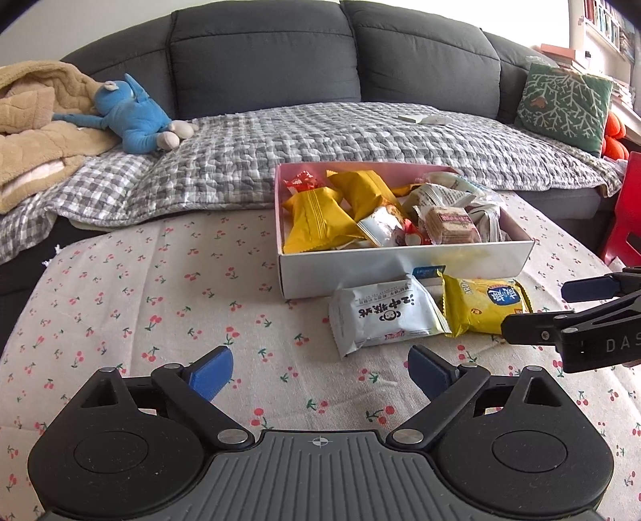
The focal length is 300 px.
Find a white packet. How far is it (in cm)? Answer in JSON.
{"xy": [385, 317], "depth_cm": 20.8}
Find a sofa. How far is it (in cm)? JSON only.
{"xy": [261, 52], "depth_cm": 67.5}
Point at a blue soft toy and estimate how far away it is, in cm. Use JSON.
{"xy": [136, 116], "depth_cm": 51.6}
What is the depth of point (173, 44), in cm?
61.5
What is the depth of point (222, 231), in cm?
35.2
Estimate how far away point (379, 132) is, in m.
0.444
